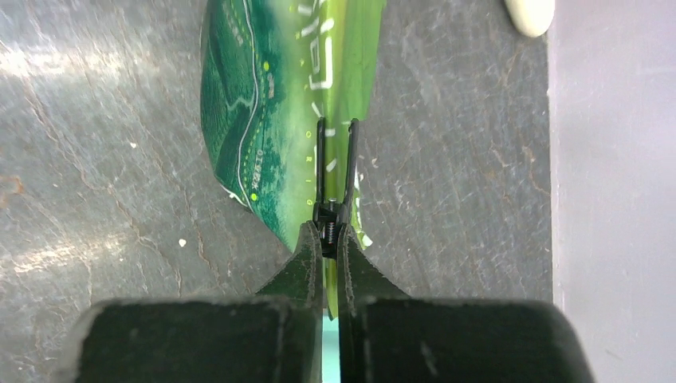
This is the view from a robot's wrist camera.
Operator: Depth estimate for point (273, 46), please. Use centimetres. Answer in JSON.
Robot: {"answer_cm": 20.0}
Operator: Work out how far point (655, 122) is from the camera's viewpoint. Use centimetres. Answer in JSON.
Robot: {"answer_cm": 44.1}
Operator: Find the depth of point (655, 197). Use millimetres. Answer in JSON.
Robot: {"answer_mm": 453}
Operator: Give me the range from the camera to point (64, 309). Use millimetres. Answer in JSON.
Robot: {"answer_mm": 291}
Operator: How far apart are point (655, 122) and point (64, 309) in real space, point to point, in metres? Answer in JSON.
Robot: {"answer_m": 0.690}
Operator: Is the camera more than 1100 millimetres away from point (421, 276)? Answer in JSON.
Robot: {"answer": false}
